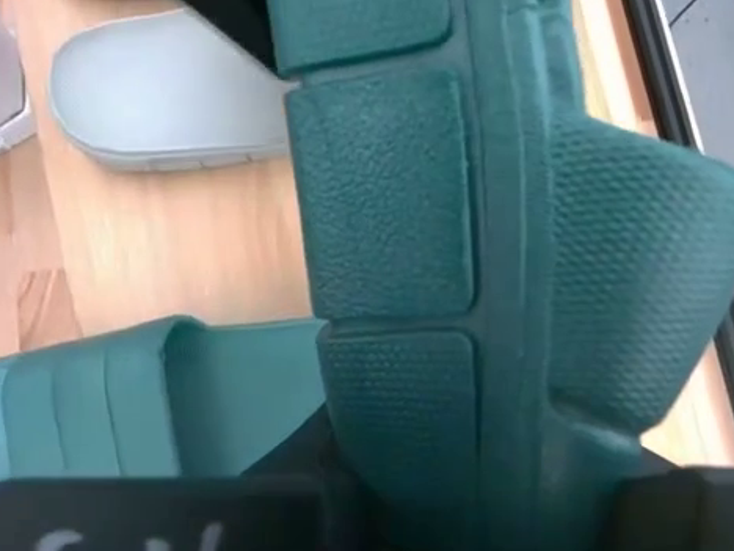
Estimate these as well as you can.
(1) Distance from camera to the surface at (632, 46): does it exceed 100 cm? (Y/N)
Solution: N
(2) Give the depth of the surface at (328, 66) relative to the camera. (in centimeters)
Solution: Maybe 6.0 cm.
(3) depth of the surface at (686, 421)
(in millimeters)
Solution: Roughly 418 mm.
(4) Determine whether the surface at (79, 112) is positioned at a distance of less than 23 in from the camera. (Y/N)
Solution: Y
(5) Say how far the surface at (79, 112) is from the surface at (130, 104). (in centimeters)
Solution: Roughly 2.5 cm.
